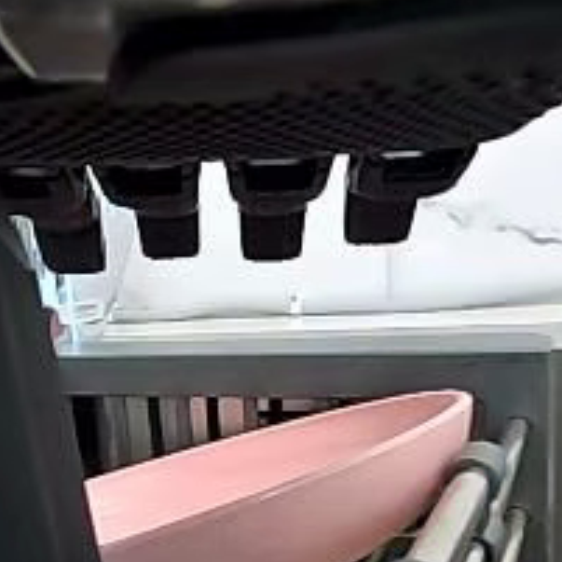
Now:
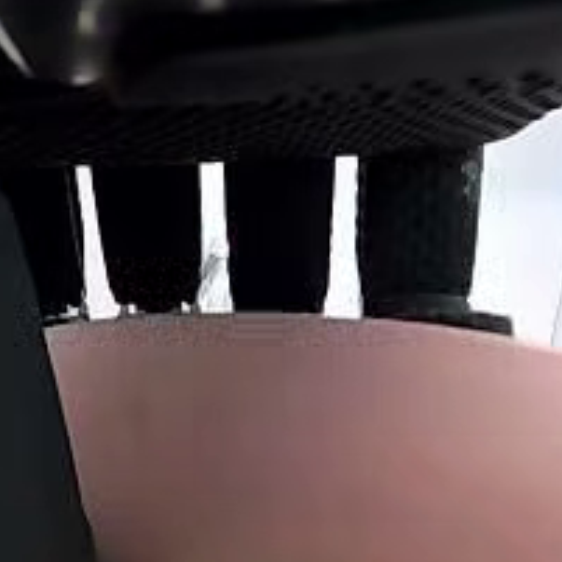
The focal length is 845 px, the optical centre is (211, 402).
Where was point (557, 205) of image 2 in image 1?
out of view
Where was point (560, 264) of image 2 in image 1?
out of view
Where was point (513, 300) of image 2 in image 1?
hidden
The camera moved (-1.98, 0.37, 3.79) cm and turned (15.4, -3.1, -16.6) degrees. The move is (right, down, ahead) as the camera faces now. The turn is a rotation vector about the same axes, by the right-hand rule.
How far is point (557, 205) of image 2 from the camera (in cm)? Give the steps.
Same point in image 1: out of view, so can't triangulate
Depth ≈ 41.3 cm
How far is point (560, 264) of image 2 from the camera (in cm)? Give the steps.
Same point in image 1: out of view, so can't triangulate
Depth ≈ 40.8 cm
